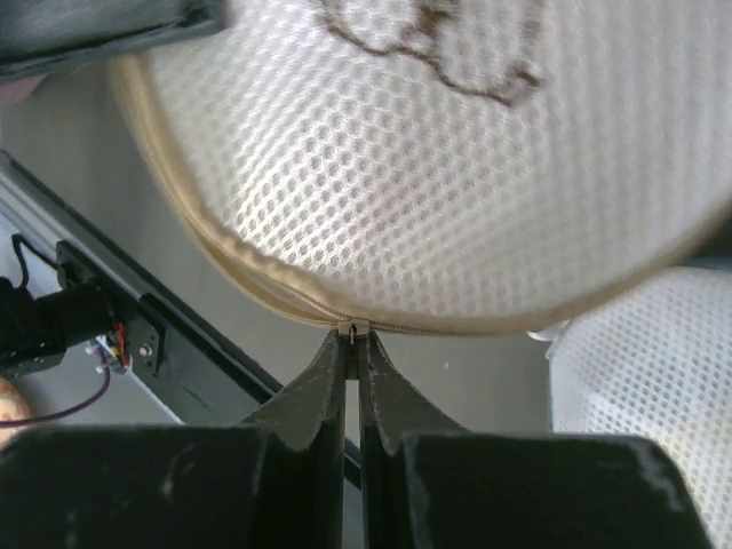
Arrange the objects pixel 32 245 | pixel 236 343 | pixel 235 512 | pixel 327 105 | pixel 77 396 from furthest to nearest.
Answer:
pixel 77 396 > pixel 32 245 > pixel 236 343 > pixel 327 105 > pixel 235 512

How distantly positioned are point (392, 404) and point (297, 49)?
0.309 feet

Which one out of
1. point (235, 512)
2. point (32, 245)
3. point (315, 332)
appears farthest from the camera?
point (32, 245)

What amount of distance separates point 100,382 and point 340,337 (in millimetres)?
614

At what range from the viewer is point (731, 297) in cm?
15.8

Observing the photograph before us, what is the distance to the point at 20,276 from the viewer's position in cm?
64.7

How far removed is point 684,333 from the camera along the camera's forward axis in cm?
17.7

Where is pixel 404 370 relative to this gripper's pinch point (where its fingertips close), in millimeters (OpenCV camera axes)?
(31, 45, 171)

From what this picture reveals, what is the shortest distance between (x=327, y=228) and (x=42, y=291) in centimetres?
65.8

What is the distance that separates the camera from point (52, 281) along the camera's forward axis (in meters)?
0.596

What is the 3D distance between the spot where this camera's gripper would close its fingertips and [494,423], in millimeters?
185

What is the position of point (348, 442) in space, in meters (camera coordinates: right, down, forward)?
(-0.004, 0.033, 0.090)

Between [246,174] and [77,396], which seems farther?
[77,396]

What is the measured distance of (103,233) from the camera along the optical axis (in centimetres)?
49.7

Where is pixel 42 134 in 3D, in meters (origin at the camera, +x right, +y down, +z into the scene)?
(-0.366, -0.163, 0.501)

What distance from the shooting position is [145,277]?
18.74 inches

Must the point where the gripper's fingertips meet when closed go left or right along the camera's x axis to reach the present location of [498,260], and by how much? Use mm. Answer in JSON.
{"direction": "right", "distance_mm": 42}

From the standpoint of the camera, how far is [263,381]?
42.0cm

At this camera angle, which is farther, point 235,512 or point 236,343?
point 236,343

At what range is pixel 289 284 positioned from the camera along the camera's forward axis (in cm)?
13.7

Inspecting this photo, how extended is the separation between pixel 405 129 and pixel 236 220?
0.189ft

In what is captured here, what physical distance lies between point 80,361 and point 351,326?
64.3 centimetres

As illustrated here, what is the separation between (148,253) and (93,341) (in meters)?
0.208

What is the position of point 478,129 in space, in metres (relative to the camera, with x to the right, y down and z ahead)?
(0.030, -0.039, 0.119)

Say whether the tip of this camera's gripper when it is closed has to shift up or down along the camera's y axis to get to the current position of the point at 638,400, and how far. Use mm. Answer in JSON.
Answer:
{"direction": "down", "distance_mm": 34}

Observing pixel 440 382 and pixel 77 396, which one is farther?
pixel 77 396

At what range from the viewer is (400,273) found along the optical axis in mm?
135
